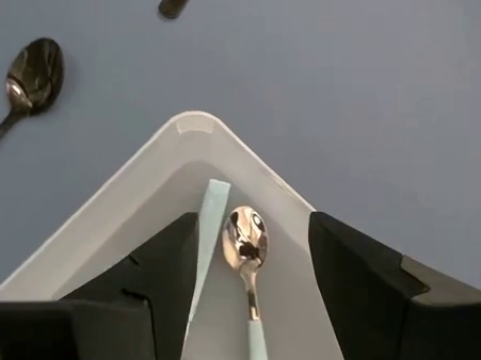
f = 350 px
A curtain drawn across the picture starting from the left side would cover which first, the dark metal spoon near <35, 71> or the plain metal spoon near <244, 232>?
(1) the dark metal spoon
(2) the plain metal spoon
Answer: 1
In the camera image, which way does the gripper travel when it goes straight from the plain metal spoon near <244, 232> over to the dark metal spoon near <35, 71>: left or right?
(1) right
(2) left
Answer: 2
